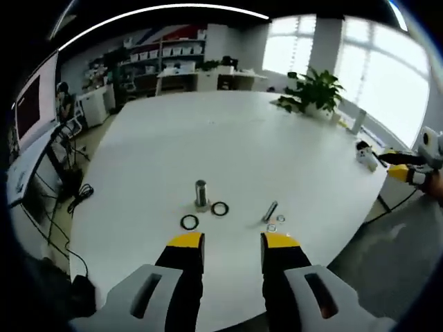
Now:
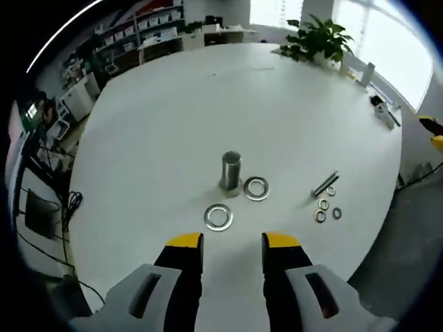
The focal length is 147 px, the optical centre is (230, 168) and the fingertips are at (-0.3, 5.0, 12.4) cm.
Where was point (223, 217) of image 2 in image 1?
[193, 223]
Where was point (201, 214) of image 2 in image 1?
[178, 219]
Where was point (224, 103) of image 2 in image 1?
[214, 147]
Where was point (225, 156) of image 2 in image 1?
[197, 182]
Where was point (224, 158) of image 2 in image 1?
[197, 183]
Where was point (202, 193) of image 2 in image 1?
[180, 206]
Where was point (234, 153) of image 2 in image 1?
[203, 181]
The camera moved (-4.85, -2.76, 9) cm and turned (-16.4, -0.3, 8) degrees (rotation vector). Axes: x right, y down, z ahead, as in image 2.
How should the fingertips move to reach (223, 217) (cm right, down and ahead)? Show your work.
In image 1: (193, 223)
Lens distortion: too large to triangulate
Estimated depth: about 17.8 cm
Right of the camera: about -0.9 cm
Down from the camera: about 6.2 cm
From the fingertips = (right, down, depth) - fingertips = (-0.9, 6.2, 17.8) - (-0.3, 5.0, 12.4) = (-0.6, 1.2, 5.4) cm
Is that point where the fingertips would close? no
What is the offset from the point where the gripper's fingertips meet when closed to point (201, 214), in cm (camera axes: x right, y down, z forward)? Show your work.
In image 1: (178, 219)
Lens distortion: too large to triangulate
Estimated depth: about 18.0 cm
Right of the camera: about -3.7 cm
Down from the camera: about 5.9 cm
From the fingertips = (right, down, depth) - fingertips = (-3.7, 5.9, 18.0) - (-0.3, 5.0, 12.4) = (-3.4, 0.9, 5.6) cm
Is that point where the fingertips would close? no
